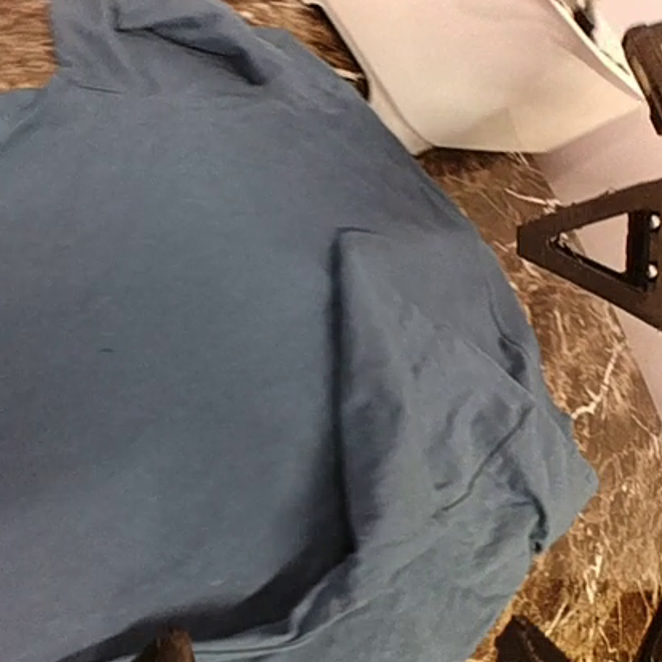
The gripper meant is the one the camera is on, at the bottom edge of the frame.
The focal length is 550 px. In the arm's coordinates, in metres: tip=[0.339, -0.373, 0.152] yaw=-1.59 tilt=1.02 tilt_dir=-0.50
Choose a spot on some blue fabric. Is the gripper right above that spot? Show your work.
Blue fabric: pixel (186, 363)
Going straight down, the gripper lands at: (141, 614)
Gap right in the picture ~ 0.011 m
Gap up in the picture ~ 0.110 m
Picture right, in the arm's axes = (cos(yaw), sin(yaw)) = (cos(-1.59), sin(-1.59)) = (-0.019, -1.000)
Picture up, in the arm's axes = (-sin(yaw), cos(yaw)) = (1.000, -0.019)
Move = gap right * picture right + gap up * picture up = 0.011 * (-0.019, -1.000) + 0.110 * (1.000, -0.019) = (0.110, -0.013) m
Goal = tip + move = (0.339, -0.373) + (0.110, -0.013) = (0.449, -0.386) m
Distance to move = sqrt(0.110**2 + (-0.013)**2) = 0.111 m
Lined up (within 0.02 m)? 0.111 >= 0.02, so no
